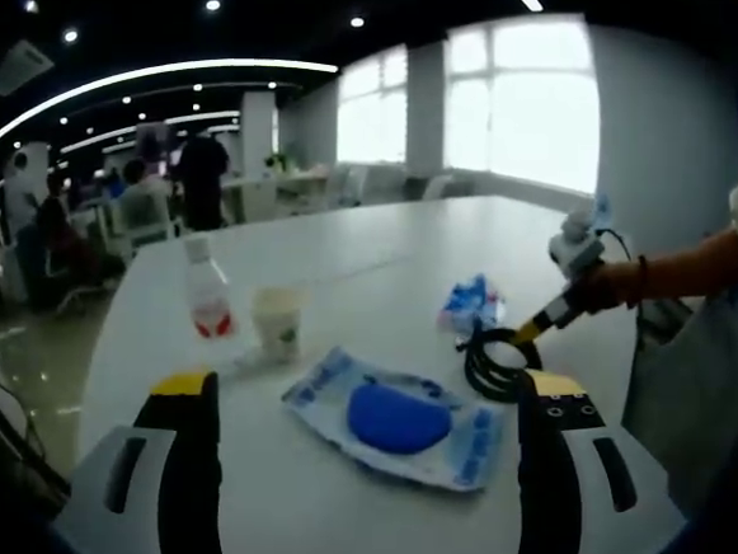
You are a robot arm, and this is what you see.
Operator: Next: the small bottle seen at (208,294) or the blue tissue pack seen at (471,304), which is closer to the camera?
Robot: Looks like the small bottle.
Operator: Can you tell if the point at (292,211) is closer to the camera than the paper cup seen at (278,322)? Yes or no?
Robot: No.
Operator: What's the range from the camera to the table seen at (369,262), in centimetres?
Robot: 64.0 cm, roughly.
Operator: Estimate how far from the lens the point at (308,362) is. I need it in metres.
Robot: Somewhere near 0.331 m.
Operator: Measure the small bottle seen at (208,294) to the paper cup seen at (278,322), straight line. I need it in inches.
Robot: Roughly 3.4 in.
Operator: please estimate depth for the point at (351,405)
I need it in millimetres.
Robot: The point at (351,405) sits about 256 mm away.
